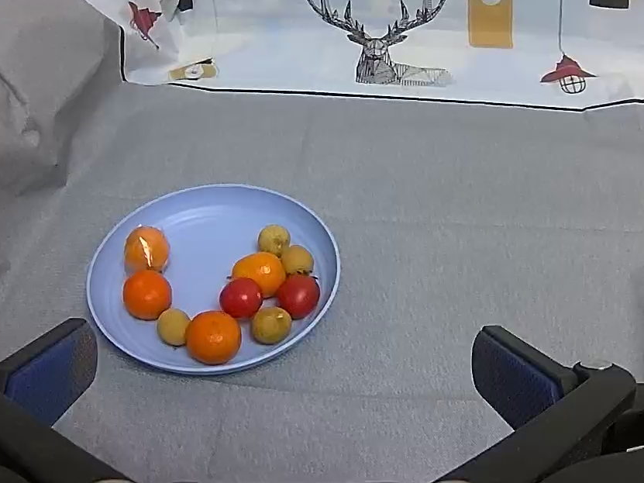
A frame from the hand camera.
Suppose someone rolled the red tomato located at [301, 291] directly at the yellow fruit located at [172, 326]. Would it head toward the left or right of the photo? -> Left
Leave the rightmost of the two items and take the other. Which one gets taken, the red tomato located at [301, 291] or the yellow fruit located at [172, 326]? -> The yellow fruit
